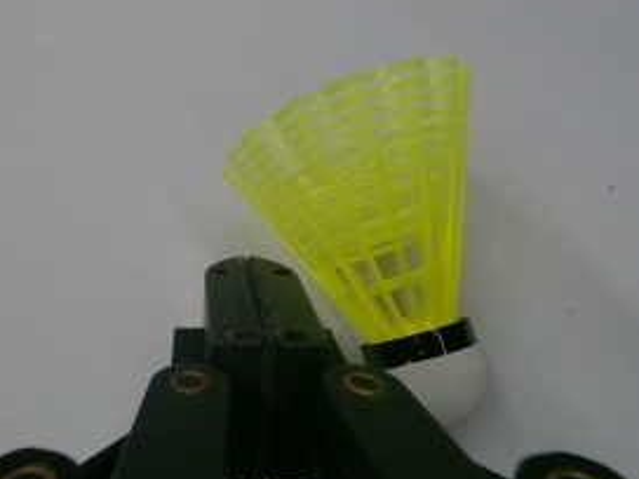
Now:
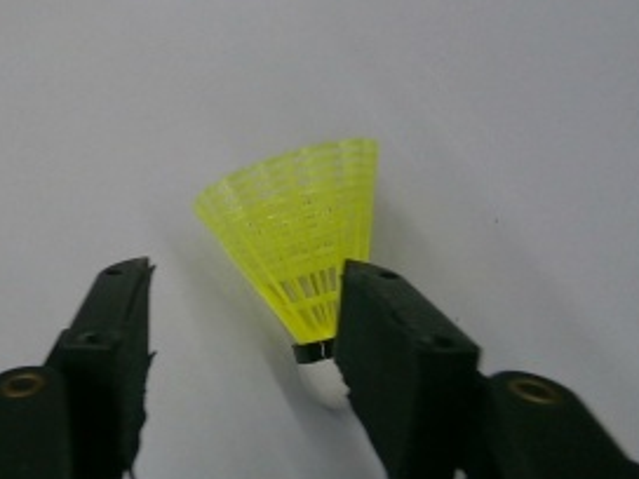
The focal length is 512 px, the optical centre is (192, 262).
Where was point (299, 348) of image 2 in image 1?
[372, 350]
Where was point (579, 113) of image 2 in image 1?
out of view
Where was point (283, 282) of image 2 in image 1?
[351, 260]
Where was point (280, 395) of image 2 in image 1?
hidden
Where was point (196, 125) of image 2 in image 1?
[224, 88]
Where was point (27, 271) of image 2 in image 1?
[20, 261]
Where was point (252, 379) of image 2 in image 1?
hidden
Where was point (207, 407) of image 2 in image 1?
hidden
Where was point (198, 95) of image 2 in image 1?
[225, 54]
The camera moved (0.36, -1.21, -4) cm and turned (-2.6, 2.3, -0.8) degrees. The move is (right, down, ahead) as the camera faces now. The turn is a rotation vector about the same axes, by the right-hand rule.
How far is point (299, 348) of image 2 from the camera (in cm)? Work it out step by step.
Same point in image 1: (372, 350)
Lens distortion: small
With the camera's turn undone = (372, 350) rotated by (2.6, -2.3, 0.8) degrees = (347, 328)
Disparity in x = 347 - 299 = 48 px
Pixels from centre = 347 - 192 = 155 px
Depth = (focal length * move right - pixels from centre * move ahead) / disparity = (512 * 0.36 - 155 * (-4)) / 48 = (184.32 - (-620)) / 48 = 804.32 / 48 = 16.8 cm
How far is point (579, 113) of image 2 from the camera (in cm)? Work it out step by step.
Same point in image 1: out of view, so can't triangulate
Estimated depth: about 21.2 cm
